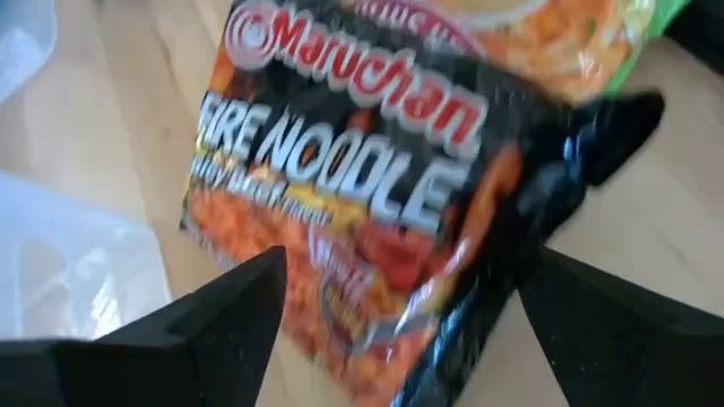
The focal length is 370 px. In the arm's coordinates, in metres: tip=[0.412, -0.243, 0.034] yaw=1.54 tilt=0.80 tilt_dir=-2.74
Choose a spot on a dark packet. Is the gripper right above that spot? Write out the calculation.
Dark packet: pixel (362, 204)
Going straight down, the gripper lands at: (399, 265)
Offset right in the picture ≈ -0.006 m
Offset up in the picture ≈ 0.016 m
Picture right, in the arm's axes = (cos(yaw), sin(yaw)) = (cos(1.54), sin(1.54)) = (0.031, 1.000)
Picture up, in the arm's axes = (-sin(yaw), cos(yaw)) = (-1.000, 0.031)
Move = offset right × picture right + offset up × picture up = -0.006 × (0.031, 1.000) + 0.016 × (-1.000, 0.031) = (-0.016, -0.006) m
Target = tip + move = (0.412, -0.243) + (-0.016, -0.006) = (0.396, -0.249) m
Distance to move = √((-0.016)² + (-0.006)²) = 0.017 m
Lined up (within 0.02 m)? 0.017 < 0.02, so yes
